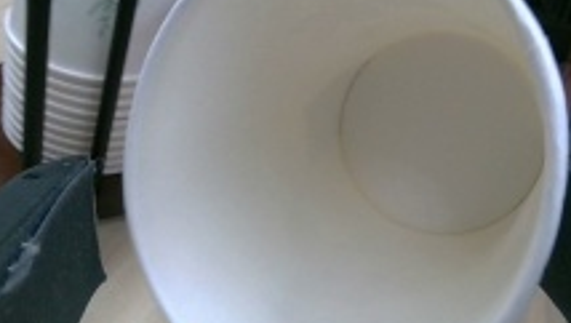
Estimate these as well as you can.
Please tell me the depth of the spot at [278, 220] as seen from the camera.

~0.120m

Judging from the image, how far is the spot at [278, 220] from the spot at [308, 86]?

~0.028m

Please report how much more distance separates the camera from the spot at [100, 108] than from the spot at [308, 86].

~0.090m

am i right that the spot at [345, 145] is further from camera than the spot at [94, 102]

no

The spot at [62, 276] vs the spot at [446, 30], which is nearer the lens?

the spot at [62, 276]

